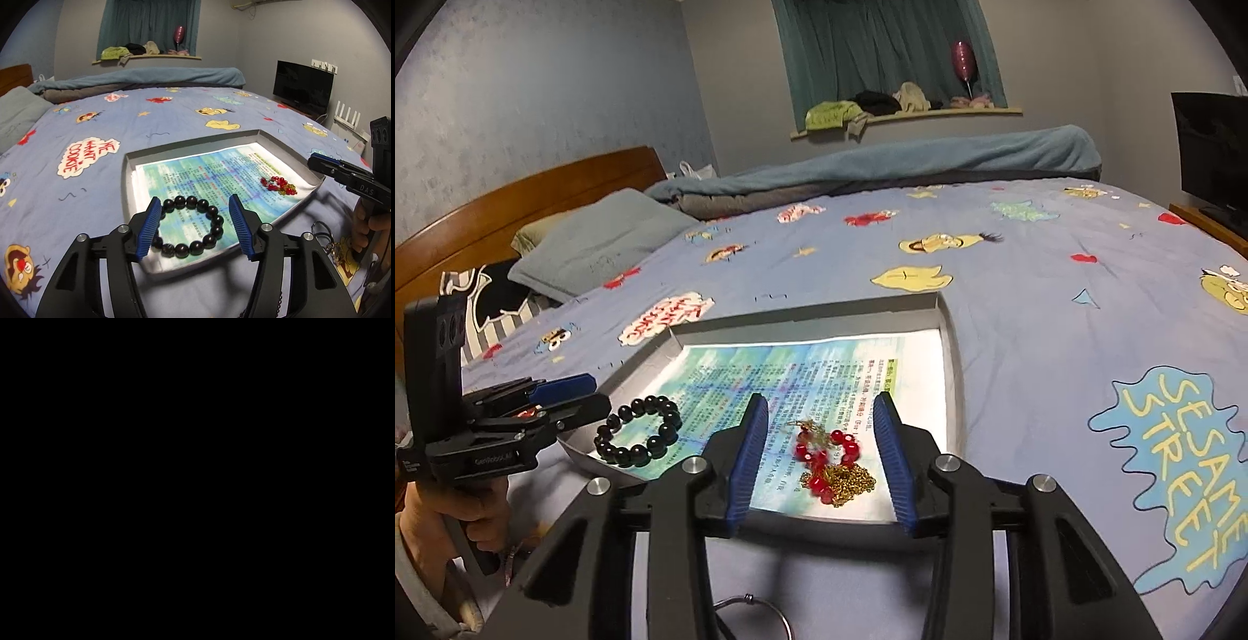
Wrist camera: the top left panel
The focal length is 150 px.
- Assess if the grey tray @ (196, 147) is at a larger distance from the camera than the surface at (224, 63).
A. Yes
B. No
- B. No
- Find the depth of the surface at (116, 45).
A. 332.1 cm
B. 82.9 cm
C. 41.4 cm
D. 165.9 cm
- D. 165.9 cm
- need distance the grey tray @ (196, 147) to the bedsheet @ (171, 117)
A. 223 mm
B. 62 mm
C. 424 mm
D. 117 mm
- A. 223 mm
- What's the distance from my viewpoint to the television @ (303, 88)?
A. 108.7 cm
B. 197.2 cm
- A. 108.7 cm
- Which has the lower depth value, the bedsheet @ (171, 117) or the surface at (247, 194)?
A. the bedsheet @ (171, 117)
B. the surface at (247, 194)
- B. the surface at (247, 194)
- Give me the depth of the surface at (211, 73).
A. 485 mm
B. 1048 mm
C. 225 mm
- B. 1048 mm
